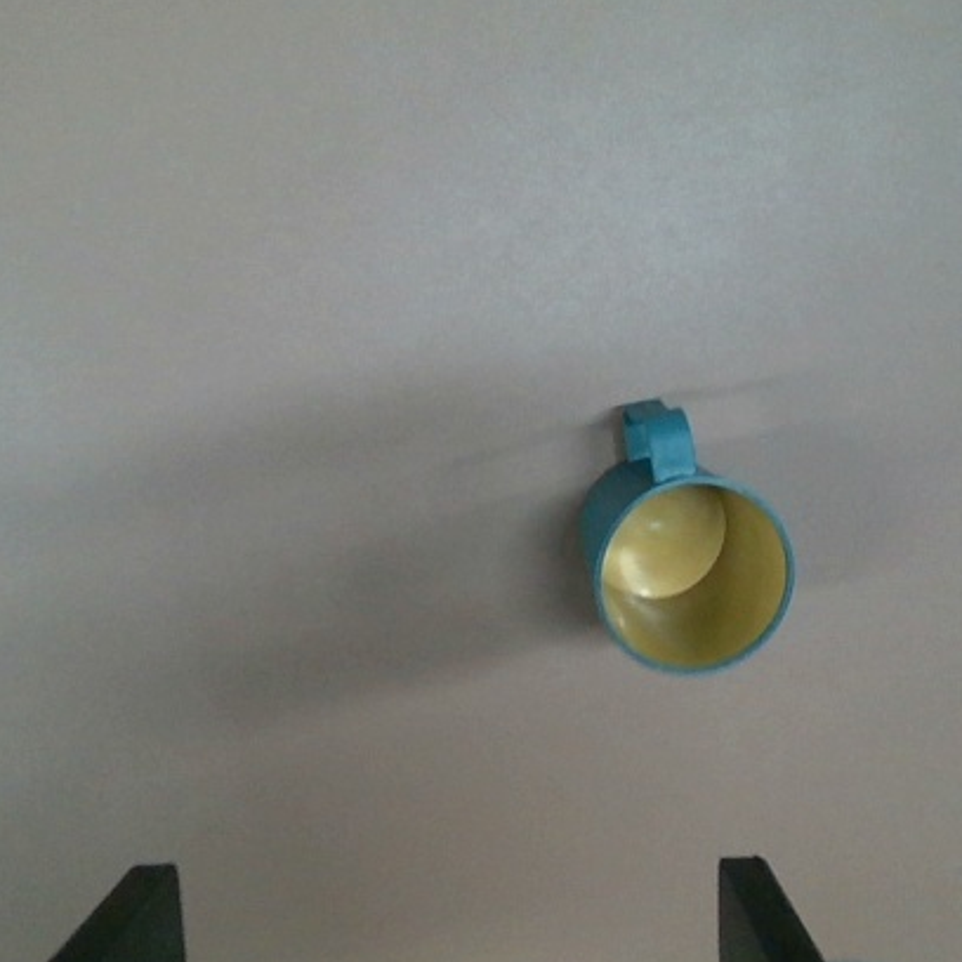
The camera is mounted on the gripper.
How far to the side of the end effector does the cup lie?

Estimate: 4.0 inches right.

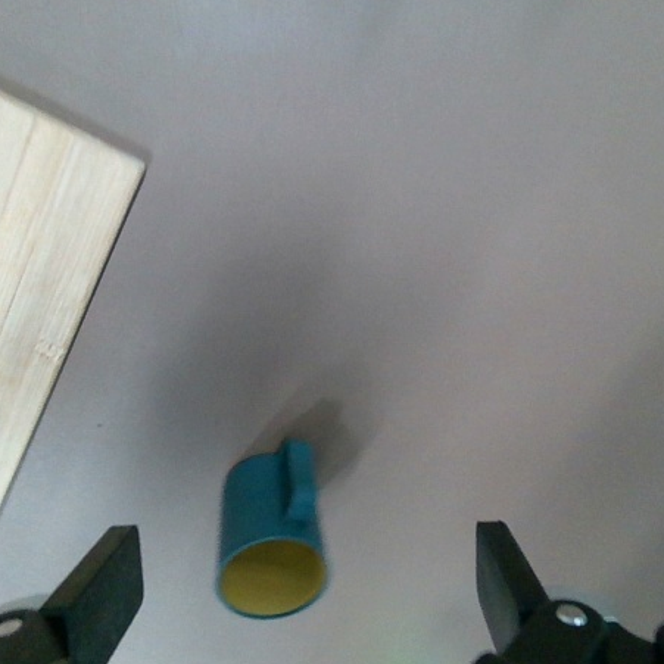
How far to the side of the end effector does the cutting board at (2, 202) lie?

Estimate: 7.6 inches left.

